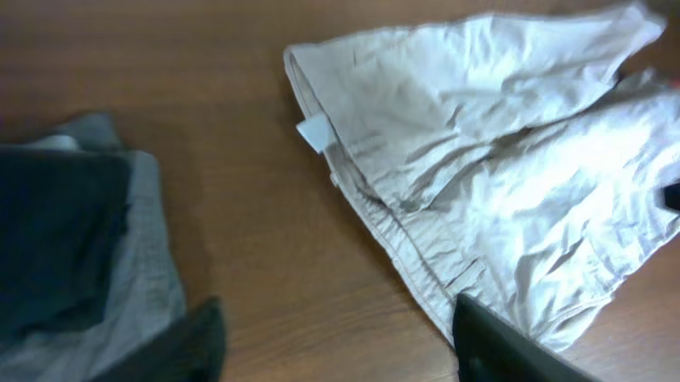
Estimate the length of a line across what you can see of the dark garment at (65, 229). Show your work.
True size ≈ 13.3 cm
Edge pixels: (65, 152), (65, 329)
Size in pixels = 329 - 152 = 177 px
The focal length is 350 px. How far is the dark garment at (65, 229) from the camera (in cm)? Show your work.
Distance from the camera = focal length × true size / size in pixels = 350 × 13.3 / 177 = 26.3 cm
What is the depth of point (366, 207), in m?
0.356
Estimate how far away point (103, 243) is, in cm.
24.2
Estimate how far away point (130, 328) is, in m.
0.251
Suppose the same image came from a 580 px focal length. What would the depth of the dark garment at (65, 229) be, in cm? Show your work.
Distance from the camera = focal length × true size / size in pixels = 580 × 13.3 / 177 = 43.6 cm
